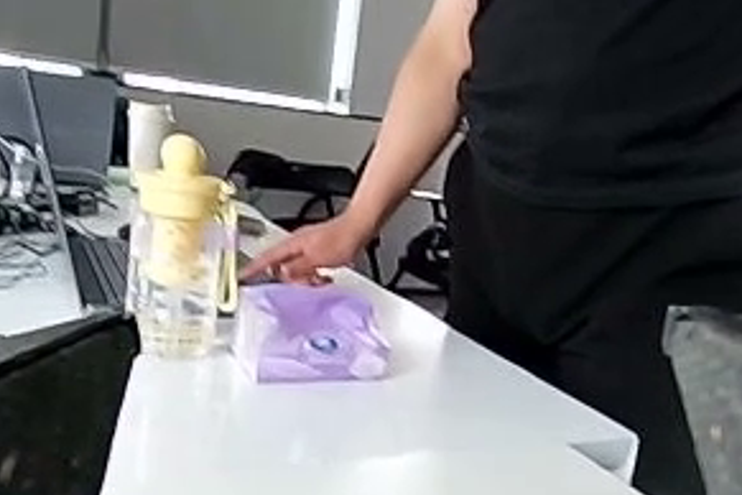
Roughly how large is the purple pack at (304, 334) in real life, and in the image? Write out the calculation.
Actual size ≈ 12.2 cm
Edge pixels: (235, 334), (381, 334)
Apparent size = 381 − 235 = 146 px
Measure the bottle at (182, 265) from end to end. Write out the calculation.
Actual size ≈ 18.3 cm
Edge pixels: (182, 136), (182, 355)
Apparent size = 355 − 136 = 219 px
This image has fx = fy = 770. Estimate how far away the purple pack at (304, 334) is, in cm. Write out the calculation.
Depth = focal length × actual size / apparent size = 770 × 12.2 / 146 = 64.3 cm
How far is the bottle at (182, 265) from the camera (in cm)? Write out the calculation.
Depth = focal length × actual size / apparent size = 770 × 18.3 / 219 = 64.3 cm
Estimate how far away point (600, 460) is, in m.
0.60
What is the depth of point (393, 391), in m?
0.66
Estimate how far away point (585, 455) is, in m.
0.57
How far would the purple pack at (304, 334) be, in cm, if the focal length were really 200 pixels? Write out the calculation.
Depth = focal length × actual size / apparent size = 200 × 12.2 / 146 = 16.7 cm
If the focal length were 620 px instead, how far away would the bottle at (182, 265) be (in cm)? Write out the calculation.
Depth = focal length × actual size / apparent size = 620 × 18.3 / 219 = 51.8 cm
